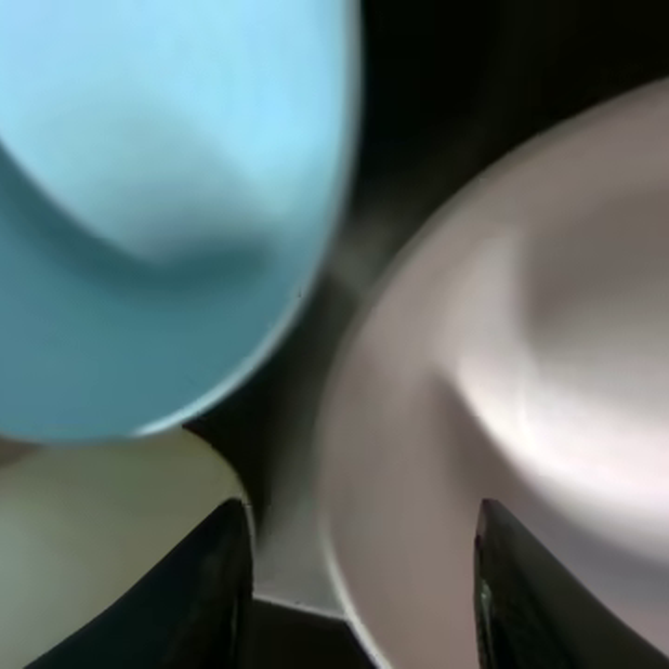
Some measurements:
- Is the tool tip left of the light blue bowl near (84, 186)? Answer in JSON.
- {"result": false}
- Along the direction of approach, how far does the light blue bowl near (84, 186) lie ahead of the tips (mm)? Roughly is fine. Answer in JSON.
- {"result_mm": 66}
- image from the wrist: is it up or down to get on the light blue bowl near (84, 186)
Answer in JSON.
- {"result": "up"}
